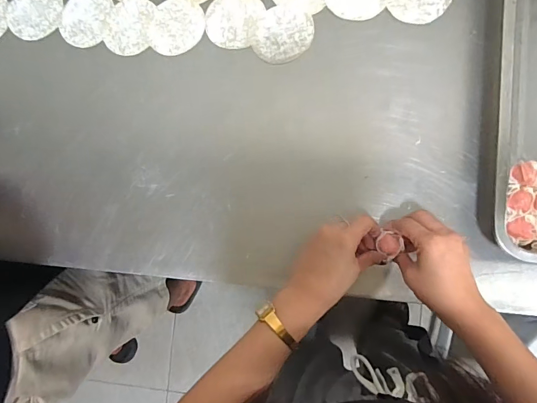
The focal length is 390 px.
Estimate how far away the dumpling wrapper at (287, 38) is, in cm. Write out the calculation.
Edges: (253, 37), (314, 37)
True span ≈ 8.0 cm
Span in pixels = 314 − 253 = 61 px
Depth = focal length × true span ÷ span in pixels = 390 × 8.0 ÷ 61 = 51.1 cm
